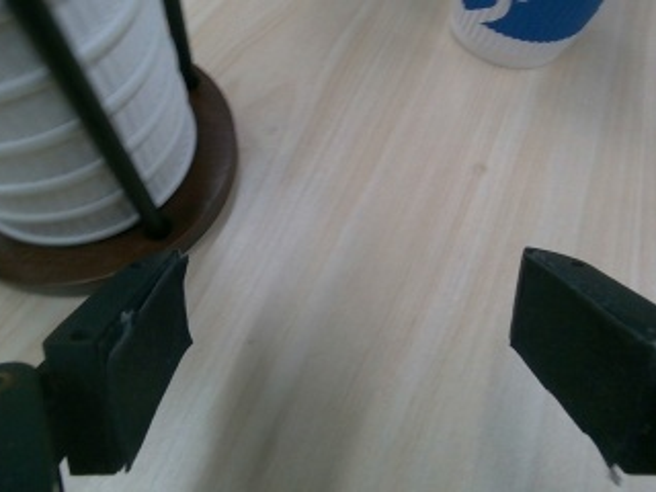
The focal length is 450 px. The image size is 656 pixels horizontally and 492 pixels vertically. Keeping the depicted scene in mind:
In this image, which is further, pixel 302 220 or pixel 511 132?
pixel 511 132

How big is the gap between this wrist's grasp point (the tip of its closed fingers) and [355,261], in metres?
0.044

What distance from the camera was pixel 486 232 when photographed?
0.552 ft

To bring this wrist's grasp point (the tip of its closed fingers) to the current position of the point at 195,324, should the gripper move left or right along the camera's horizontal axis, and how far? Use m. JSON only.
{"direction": "left", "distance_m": 0.046}

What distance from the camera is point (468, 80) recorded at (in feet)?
0.673

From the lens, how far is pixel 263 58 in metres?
0.198

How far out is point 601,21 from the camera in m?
0.236

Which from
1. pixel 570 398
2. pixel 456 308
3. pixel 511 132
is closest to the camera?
pixel 570 398

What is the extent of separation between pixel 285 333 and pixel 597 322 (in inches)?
3.63

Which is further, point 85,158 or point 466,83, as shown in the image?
point 466,83

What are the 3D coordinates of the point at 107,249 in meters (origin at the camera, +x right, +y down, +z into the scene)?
(-0.070, 0.001, 0.137)

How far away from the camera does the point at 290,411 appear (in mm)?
133

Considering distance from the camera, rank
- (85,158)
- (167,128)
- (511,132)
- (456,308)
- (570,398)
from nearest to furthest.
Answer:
(570,398), (85,158), (167,128), (456,308), (511,132)

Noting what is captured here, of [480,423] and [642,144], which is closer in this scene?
[480,423]

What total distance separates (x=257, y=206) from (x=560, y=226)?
4.52 inches

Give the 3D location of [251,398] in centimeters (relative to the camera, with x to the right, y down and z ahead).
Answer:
(-2.3, 4.6, 13.3)

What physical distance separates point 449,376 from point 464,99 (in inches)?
4.80

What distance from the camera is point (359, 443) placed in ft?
0.430

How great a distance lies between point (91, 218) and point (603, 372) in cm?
12.9

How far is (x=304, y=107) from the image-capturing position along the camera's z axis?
188mm

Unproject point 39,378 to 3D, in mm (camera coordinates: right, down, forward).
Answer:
(-41, 19, 60)

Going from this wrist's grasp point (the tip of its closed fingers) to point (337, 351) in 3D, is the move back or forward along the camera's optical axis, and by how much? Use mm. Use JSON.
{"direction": "forward", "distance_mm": 29}

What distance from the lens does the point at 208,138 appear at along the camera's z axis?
160 mm

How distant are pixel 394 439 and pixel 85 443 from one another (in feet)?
0.305

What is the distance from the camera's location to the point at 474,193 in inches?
6.93

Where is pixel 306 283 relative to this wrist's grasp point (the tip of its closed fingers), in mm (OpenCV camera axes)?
(-11, 5, 38)

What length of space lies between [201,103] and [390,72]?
0.287 feet
